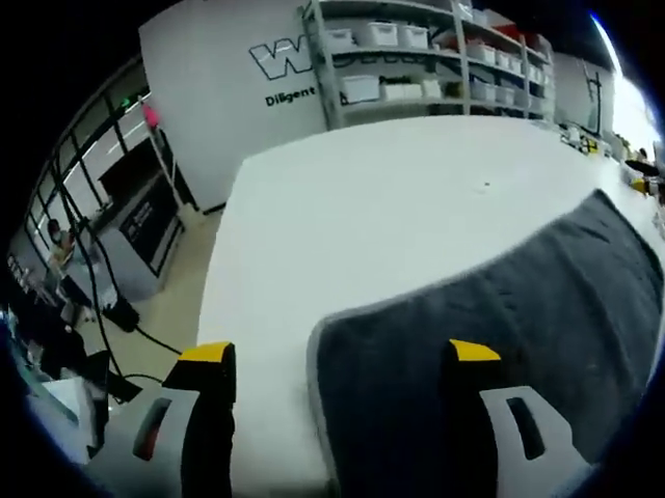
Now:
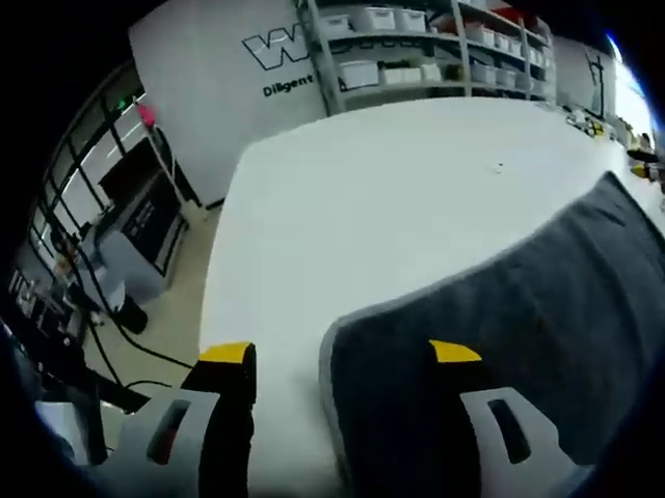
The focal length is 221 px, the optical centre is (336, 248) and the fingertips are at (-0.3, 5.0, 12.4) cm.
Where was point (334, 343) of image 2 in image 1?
[320, 341]
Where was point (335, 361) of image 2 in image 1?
[320, 359]
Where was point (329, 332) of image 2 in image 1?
[316, 330]
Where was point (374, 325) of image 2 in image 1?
[354, 325]
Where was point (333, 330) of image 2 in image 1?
[319, 328]
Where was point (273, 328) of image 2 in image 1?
[262, 327]
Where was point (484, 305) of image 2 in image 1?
[453, 315]
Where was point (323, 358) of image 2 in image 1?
[310, 355]
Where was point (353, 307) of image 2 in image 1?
[336, 308]
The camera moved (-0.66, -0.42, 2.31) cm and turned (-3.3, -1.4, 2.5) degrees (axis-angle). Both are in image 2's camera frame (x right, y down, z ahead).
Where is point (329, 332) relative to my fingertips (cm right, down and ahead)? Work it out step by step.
In image 1: (316, 330)
Lens distortion: small
Without the rotation = (316, 330) rotated by (3.3, 1.4, -2.5) degrees = (325, 316)
Parallax in y = 316 - 332 = -16 px
Pixels from centre = 316 - 248 = 68 px
Depth = (focal length * move down - pixels from centre * move ahead) / parallax = (221 * (-0.42) - 68 * 2.31) / (-16) = (-92.82 - 157.08) / (-16) = -249.9 / (-16) = 15.6 cm
Right of the camera: about -0.5 cm
Down from the camera: about 6.3 cm
From the fingertips = (right, down, depth) - fingertips = (-0.5, 6.3, 15.6) - (-0.3, 5.0, 12.4) = (-0.2, 1.3, 3.2) cm
Between the fingers? no
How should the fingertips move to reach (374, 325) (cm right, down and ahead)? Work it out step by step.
In image 1: (354, 325)
Lens distortion: small
Without the rotation = (354, 325) rotated by (3.3, 1.4, -2.5) degrees = (362, 310)
Parallax in y = 310 - 325 = -15 px
Pixels from centre = 310 - 248 = 62 px
Depth = (focal length * move down - pixels from centre * move ahead) / parallax = (221 * (-0.42) - 62 * 2.31) / (-15) = (-92.82 - 143.22) / (-15) = -236.04 / (-15) = 15.7 cm
Right of the camera: about 2.9 cm
Down from the camera: about 5.8 cm
From the fingertips = (right, down, depth) - fingertips = (2.9, 5.8, 15.7) - (-0.3, 5.0, 12.4) = (3.2, 0.8, 3.3) cm
Between the fingers? no
